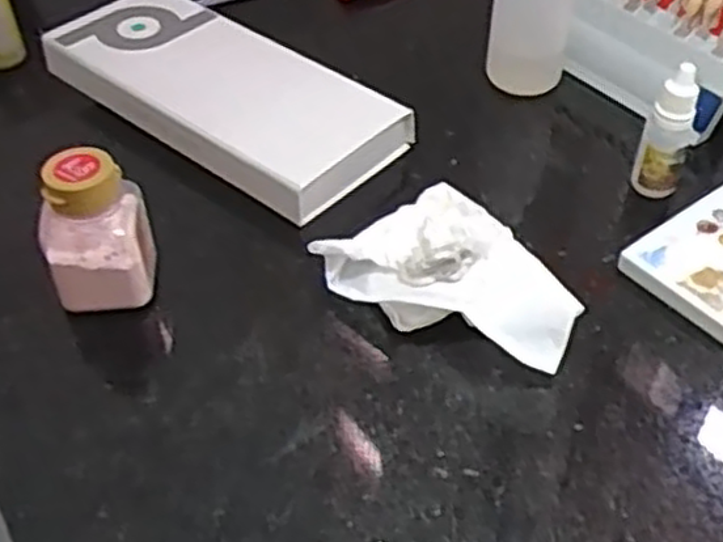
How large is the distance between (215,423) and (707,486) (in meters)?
0.204

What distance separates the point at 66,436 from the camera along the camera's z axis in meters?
0.369

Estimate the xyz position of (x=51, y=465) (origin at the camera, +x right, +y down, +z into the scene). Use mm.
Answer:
(-122, 77, 361)

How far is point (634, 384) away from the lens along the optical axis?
385mm

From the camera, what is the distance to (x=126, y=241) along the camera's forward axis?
402 mm

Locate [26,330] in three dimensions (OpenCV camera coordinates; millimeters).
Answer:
(-149, 26, 407)

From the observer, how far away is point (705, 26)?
507mm

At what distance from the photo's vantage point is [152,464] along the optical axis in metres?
0.361

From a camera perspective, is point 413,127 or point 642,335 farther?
point 413,127

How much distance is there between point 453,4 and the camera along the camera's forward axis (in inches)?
25.63

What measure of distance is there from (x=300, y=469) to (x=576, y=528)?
112 mm

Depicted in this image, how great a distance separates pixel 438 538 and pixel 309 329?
11.8 centimetres

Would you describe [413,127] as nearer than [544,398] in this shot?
No

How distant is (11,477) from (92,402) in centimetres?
4.1

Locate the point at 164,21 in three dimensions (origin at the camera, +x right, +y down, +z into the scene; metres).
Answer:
(-0.125, -0.159, 0.571)

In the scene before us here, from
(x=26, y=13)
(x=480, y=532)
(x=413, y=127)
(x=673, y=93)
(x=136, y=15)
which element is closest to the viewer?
(x=480, y=532)

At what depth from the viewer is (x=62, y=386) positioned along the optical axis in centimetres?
38.5

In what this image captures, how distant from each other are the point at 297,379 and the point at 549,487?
4.61 inches

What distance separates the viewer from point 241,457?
0.365m

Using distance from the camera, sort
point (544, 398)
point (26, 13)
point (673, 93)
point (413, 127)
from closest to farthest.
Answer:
point (544, 398) < point (673, 93) < point (413, 127) < point (26, 13)

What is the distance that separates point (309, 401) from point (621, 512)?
136 mm

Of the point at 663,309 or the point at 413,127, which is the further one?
the point at 413,127

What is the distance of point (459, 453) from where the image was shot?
36.5 cm
